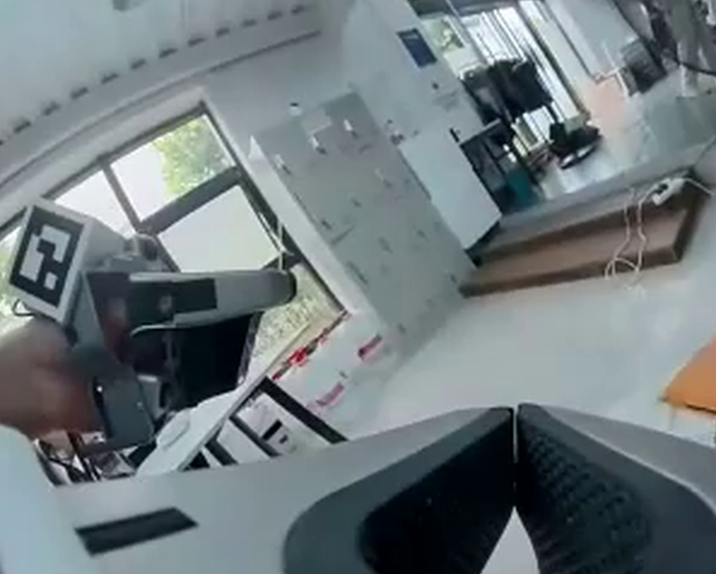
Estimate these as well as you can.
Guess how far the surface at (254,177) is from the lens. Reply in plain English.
The range from the camera to the surface at (254,177) is 3.12 m.

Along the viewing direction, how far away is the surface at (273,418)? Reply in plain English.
From where the picture was taken, the surface at (273,418) is about 2.67 m away.

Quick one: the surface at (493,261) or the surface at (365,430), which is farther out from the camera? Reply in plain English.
Comparing the surface at (365,430) with the surface at (493,261), the object at greater depth is the surface at (493,261).

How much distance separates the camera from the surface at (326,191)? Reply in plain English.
The depth of the surface at (326,191) is 2.68 m.

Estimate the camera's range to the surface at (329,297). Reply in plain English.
By my estimate, the surface at (329,297) is 3.42 m from the camera.

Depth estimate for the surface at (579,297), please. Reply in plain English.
In this image, the depth of the surface at (579,297) is roughly 1.64 m.

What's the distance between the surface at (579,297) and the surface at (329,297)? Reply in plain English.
The actual distance between the surface at (579,297) and the surface at (329,297) is close to 2.24 m.

